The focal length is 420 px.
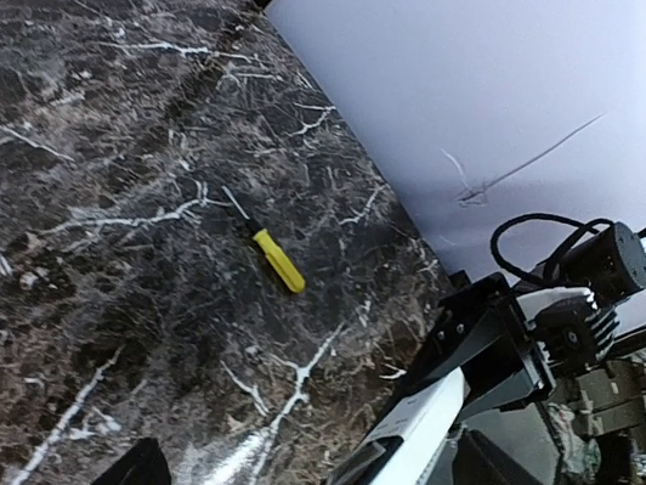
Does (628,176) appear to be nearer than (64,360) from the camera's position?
No

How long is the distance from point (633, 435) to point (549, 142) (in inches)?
150.33

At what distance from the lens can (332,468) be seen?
40.5 cm

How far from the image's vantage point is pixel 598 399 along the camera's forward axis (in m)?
3.499

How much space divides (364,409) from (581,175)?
0.542 metres

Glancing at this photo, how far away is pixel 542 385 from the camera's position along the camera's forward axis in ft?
0.845

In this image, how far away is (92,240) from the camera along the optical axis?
0.338 metres

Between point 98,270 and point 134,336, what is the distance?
6.6cm

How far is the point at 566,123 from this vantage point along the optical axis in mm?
622

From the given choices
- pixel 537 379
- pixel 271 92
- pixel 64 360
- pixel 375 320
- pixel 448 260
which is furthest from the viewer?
pixel 448 260

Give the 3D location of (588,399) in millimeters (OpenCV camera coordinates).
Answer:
(2774, 1621, 3526)

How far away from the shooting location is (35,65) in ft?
1.161

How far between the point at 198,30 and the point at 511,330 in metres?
0.599

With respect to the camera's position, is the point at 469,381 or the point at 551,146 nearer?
the point at 469,381

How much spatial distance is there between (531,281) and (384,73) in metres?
0.579

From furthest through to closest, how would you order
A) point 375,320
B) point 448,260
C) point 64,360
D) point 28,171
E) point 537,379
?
point 448,260 → point 375,320 → point 28,171 → point 64,360 → point 537,379

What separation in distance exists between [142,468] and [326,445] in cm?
37.9

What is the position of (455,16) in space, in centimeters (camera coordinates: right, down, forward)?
(24.5, -40.6, 65.2)

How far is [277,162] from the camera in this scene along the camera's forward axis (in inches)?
22.32

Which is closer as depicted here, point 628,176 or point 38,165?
point 38,165

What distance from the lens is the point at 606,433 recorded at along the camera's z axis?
10.135 feet

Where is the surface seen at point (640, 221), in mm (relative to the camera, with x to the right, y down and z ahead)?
(573, -35, 600)

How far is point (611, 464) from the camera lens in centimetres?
256.0
